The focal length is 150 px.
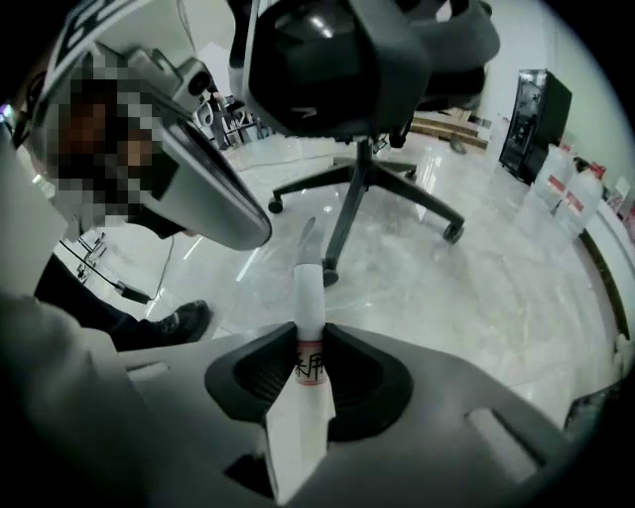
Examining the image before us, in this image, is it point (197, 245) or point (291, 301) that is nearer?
point (291, 301)

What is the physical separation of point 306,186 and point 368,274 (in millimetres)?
373

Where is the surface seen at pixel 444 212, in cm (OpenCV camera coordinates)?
(36.7, -10.8, 34.5)

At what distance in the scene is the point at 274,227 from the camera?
0.557 metres

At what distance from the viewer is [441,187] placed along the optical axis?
60.0 centimetres

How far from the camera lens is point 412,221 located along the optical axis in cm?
47.1

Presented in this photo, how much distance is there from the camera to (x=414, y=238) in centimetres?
42.4

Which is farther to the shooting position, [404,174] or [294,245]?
[404,174]

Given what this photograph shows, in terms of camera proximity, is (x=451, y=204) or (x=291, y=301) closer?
(x=291, y=301)

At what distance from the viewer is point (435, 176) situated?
684 millimetres

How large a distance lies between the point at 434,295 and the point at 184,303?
748 mm

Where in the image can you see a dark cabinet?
(531,109)

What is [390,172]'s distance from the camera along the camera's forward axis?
394 mm

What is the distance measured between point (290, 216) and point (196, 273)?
421 mm

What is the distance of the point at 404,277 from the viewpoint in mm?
352

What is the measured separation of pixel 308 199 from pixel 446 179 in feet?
2.681

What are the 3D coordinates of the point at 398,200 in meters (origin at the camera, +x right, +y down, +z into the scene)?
(0.341, -0.205, 0.555)

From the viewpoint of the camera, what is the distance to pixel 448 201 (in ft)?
1.703
